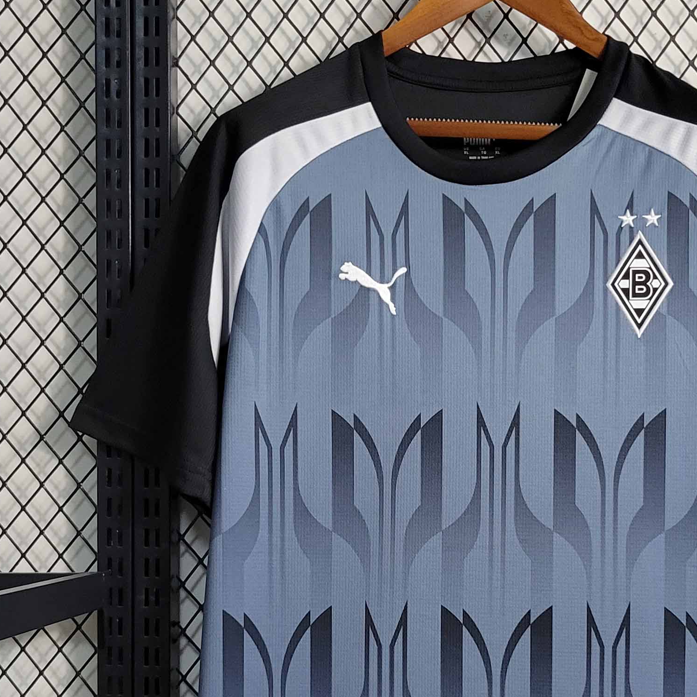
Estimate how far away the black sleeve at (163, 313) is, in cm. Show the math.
Endpoints: (219, 119), (190, 500)
Actual size ≈ 30.9 cm
Apparent size = √((219 - 190)² + (500 - 119)²) = 382 px
Focal length ≈ 1410 px
Depth = focal length × actual size / apparent size = 1410 × 30.9 / 382 = 114.1 cm
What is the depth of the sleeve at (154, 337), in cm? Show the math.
Endpoints: (223, 118), (200, 505)
Actual size ≈ 31.4 cm
Apparent size = √((223 - 200)² + (505 - 118)²) = 388 px
Depth = focal length × actual size / apparent size = 1410 × 31.4 / 388 = 114.1 cm
